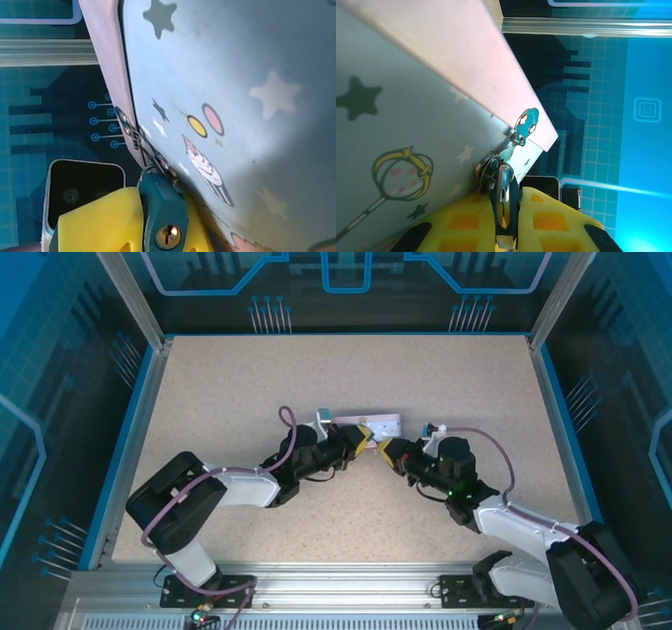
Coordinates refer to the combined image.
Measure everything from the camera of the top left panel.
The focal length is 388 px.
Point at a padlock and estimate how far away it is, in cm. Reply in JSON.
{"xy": [163, 216], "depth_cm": 11.1}
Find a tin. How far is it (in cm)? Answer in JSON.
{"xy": [332, 105], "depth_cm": 5.2}
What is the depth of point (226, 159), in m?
0.074
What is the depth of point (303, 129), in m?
0.055
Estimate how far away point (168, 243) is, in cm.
11.4
